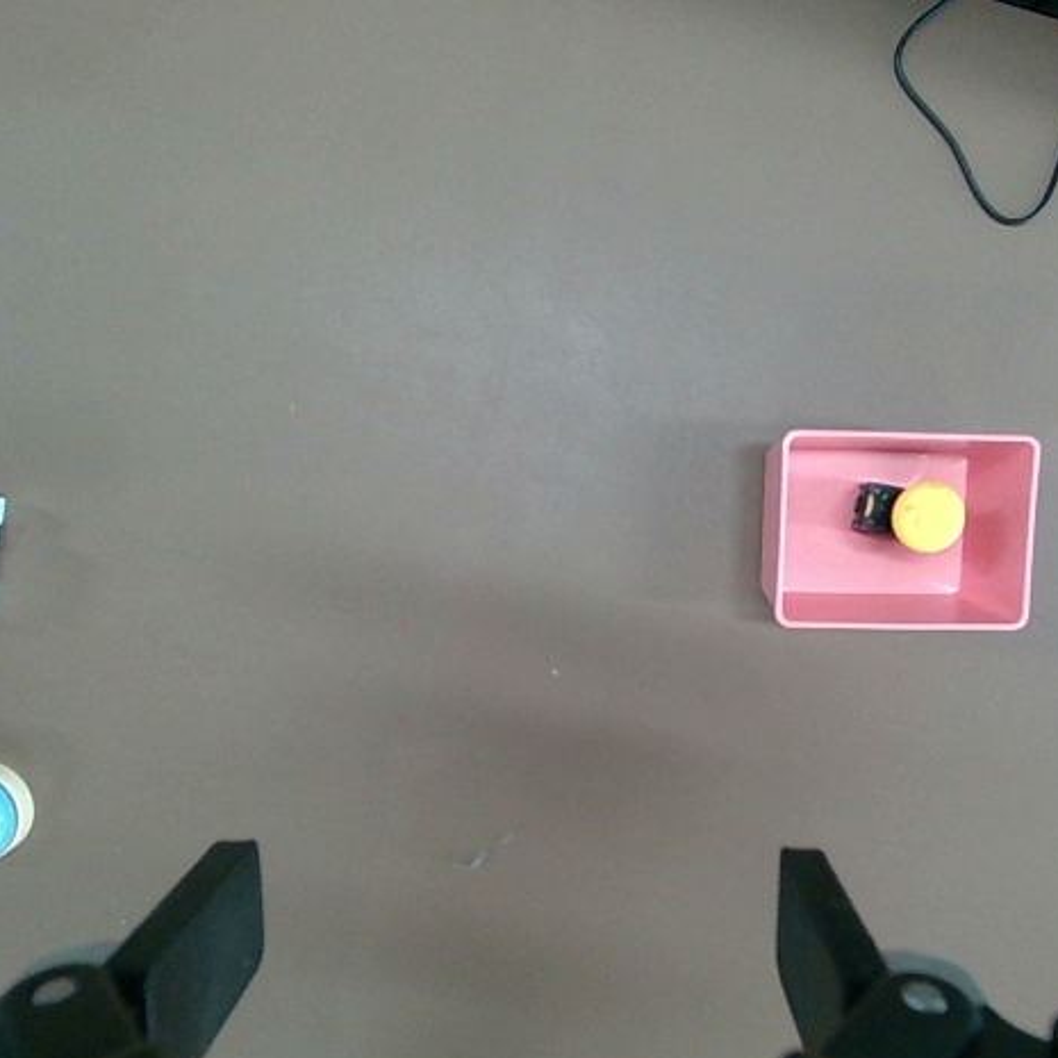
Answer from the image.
Let me know whether the yellow cap exceeds 0.6 inches in width.
Answer: yes
In this picture, how far from the camera is the yellow cap in inches? No need to be exact.
Answer: 18
